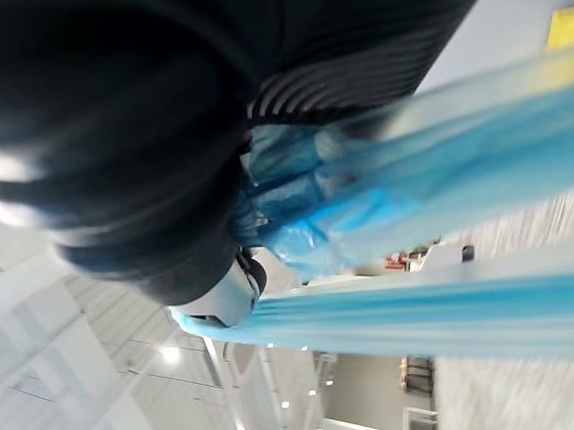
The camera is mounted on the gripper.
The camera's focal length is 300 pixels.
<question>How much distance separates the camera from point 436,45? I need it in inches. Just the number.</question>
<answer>2.5</answer>
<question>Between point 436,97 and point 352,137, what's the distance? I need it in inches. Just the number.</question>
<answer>1.0</answer>
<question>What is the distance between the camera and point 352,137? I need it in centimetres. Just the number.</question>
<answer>8.3</answer>
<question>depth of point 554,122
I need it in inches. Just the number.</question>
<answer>3.9</answer>
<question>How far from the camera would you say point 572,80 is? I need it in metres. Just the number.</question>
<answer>0.101</answer>
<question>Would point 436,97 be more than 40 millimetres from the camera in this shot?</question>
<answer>Yes</answer>
